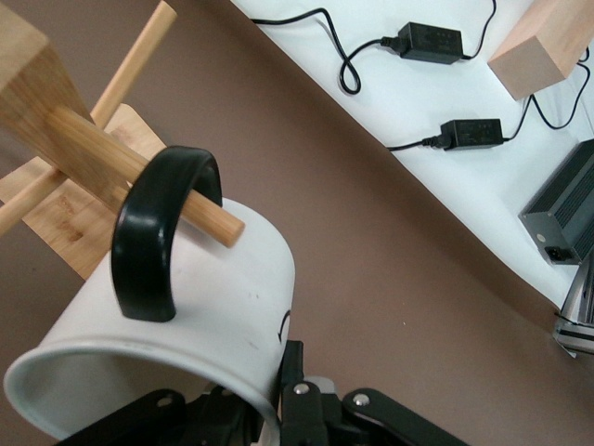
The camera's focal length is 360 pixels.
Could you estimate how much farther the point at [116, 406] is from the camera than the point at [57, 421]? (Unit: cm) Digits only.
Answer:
2.2
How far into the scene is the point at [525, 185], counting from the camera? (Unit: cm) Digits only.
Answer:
64.6
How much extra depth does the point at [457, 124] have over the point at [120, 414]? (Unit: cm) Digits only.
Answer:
45.5
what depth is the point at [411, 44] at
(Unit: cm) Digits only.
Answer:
53.5
